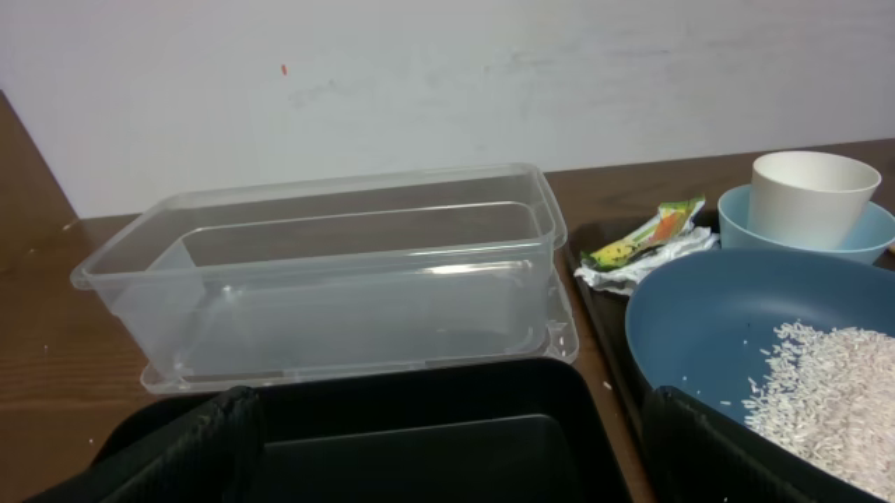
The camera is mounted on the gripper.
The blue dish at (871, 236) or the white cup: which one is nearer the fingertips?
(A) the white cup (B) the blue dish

(A) the white cup

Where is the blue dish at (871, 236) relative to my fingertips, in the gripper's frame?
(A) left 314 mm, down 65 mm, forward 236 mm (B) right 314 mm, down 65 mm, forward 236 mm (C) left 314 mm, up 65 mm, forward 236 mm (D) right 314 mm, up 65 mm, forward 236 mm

(B) right 314 mm, down 65 mm, forward 236 mm

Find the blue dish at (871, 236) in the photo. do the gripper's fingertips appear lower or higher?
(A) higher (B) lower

(B) lower

